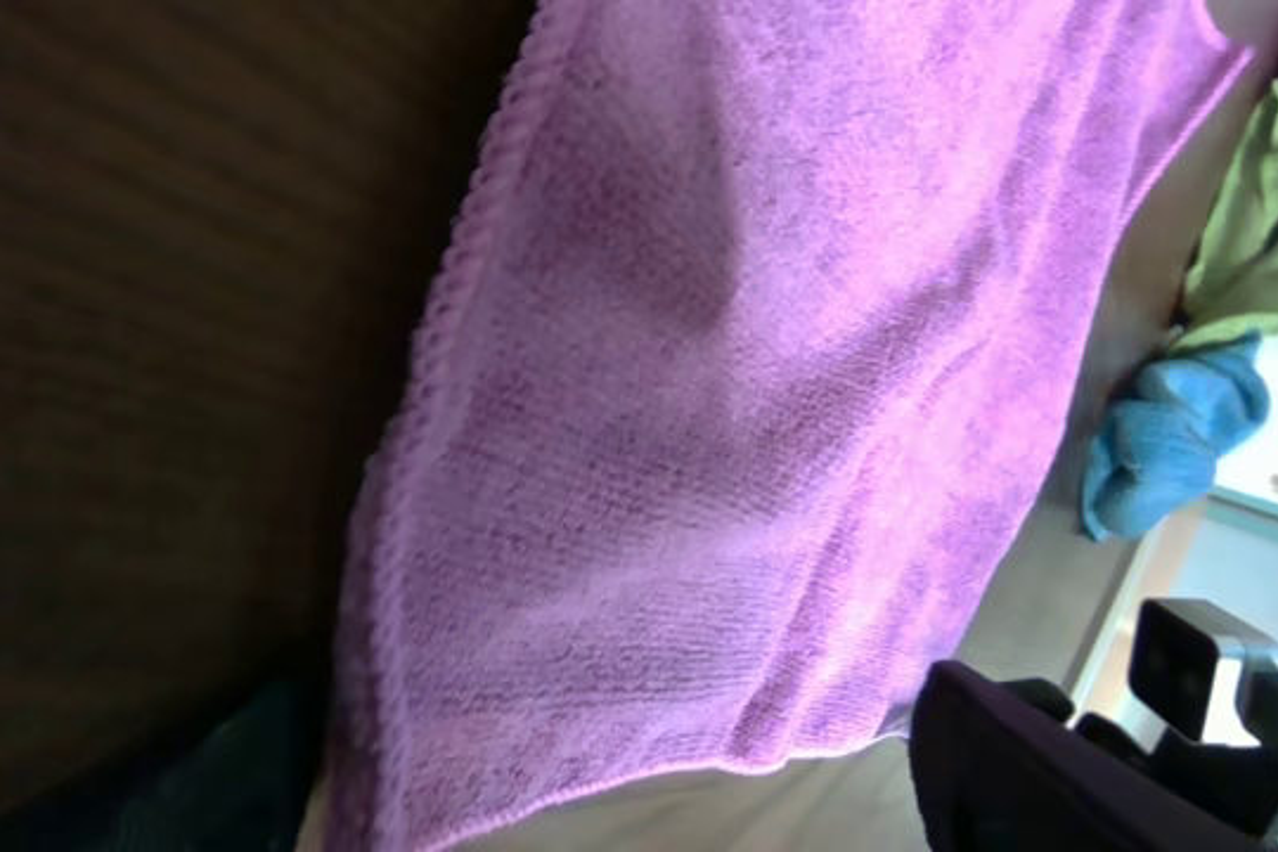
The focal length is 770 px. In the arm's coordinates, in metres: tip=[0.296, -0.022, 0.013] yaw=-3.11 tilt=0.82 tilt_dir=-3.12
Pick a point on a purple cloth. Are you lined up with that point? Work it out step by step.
Purple cloth: at (808, 190)
Spot straight below the gripper: (482, 613)
Offset right in the image ≈ 0.077 m
Offset up in the image ≈ 0.050 m
Image right, in the arm's axes = (cos(yaw), sin(yaw)) = (cos(-3.11), sin(-3.11)) = (-1.000, -0.032)
Image up, in the arm's axes = (-sin(yaw), cos(yaw)) = (0.032, -1.000)
Move = offset right × image right + offset up × image up = 0.077 × (-1.000, -0.032) + 0.050 × (0.032, -1.000) = (-0.075, -0.052) m
New position = tip + move = (0.296, -0.022) + (-0.075, -0.052) = (0.221, -0.074) m
Length of the move = √((-0.075)² + (-0.052)²) = 0.091 m
Lined up (within 0.02 m)? 0.091 ≥ 0.02, so no
